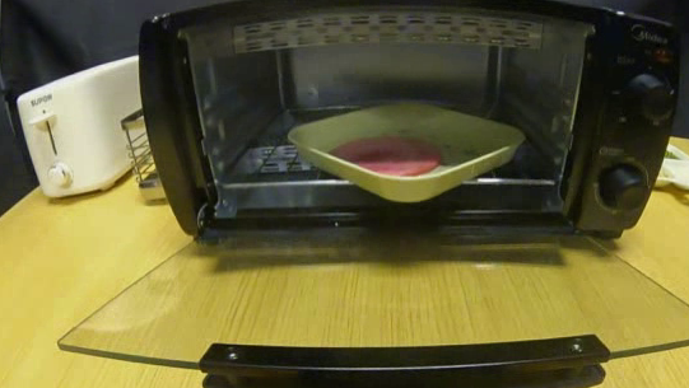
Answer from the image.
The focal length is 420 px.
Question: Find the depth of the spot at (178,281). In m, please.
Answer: 0.277 m

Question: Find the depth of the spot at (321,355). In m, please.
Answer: 0.106 m

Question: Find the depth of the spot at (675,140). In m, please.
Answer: 0.510 m

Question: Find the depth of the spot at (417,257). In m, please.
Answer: 0.277 m

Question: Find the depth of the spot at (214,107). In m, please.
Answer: 0.284 m

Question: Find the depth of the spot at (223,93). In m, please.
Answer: 0.295 m

